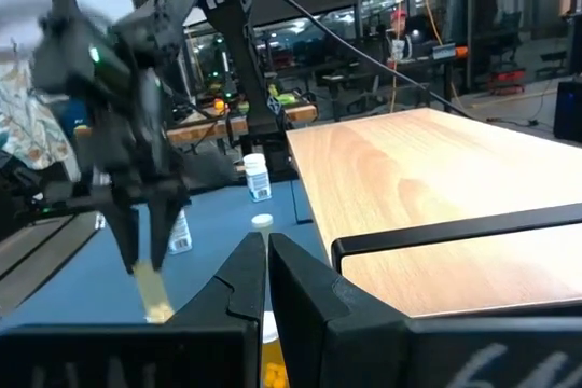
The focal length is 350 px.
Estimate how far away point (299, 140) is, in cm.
43.1
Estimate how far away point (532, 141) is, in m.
0.273
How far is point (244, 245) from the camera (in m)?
0.095
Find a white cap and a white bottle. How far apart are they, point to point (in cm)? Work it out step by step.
White cap: pixel (261, 221), depth ≈ 44.0 cm
White bottle: pixel (254, 160), depth ≈ 64.7 cm
Gap in the image plane ≈ 9.5 cm
Depth gap = 64.7 − 44.0 = 20.7 cm
Straight-line distance = √(gap in the image plane² + depth gap²) = √(9.5² + 20.7²) = 22.8 cm
